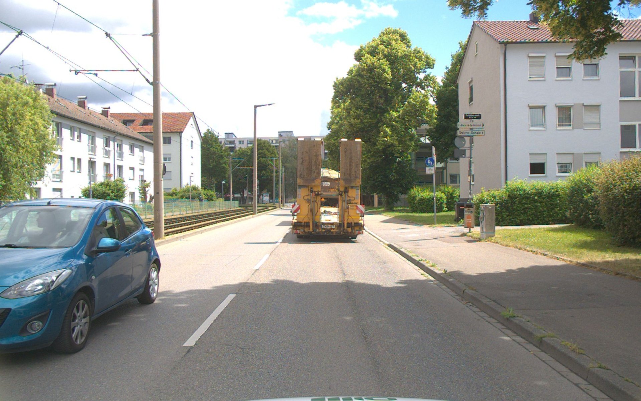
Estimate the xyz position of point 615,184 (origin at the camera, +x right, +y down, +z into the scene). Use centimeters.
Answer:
(716, -29, 1331)

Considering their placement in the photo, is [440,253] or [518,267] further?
[440,253]

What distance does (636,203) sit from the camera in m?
12.5

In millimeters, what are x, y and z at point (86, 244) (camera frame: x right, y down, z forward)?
(-2638, 492, 5952)

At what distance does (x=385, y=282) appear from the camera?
32.6 feet

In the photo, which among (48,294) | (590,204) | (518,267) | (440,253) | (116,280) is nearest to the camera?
(48,294)

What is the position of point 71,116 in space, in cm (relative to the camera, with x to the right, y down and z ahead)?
(-2315, -698, 4912)

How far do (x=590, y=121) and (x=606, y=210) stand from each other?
18472mm

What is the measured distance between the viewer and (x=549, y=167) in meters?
29.8

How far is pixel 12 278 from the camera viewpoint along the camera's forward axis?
5134 millimetres

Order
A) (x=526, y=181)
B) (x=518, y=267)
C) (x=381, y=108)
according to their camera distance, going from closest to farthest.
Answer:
(x=518, y=267), (x=526, y=181), (x=381, y=108)

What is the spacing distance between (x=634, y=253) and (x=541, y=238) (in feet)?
14.0

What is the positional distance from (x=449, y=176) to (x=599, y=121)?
34.0m

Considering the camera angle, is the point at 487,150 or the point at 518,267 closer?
the point at 518,267

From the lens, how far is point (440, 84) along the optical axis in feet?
181

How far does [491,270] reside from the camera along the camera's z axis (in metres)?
10.6

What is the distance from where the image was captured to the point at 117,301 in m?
6.26

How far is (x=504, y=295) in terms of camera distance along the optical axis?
788 cm

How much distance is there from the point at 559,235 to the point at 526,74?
15.9 meters

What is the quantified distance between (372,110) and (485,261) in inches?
1552

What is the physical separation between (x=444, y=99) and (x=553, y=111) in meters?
22.8

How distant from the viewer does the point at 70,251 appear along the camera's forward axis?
227 inches

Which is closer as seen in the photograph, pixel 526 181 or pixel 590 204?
pixel 590 204
